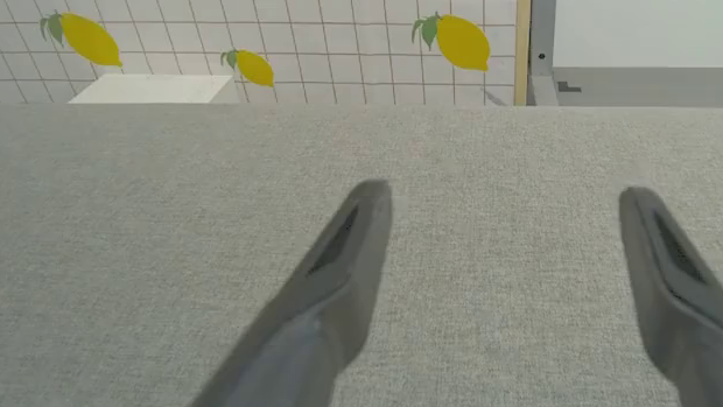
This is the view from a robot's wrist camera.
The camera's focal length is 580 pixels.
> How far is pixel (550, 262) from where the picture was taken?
0.250 m
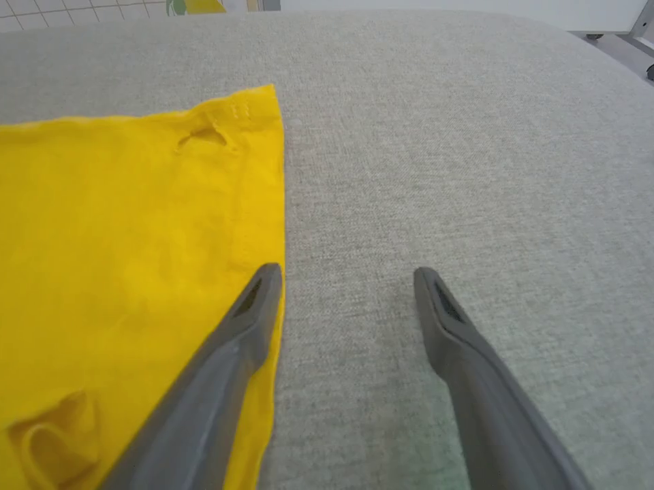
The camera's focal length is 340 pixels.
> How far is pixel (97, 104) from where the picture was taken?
0.159 m
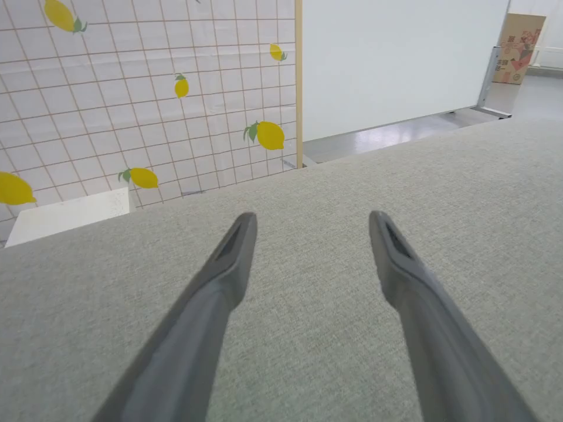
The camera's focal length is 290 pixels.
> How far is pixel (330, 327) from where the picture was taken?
0.142 m
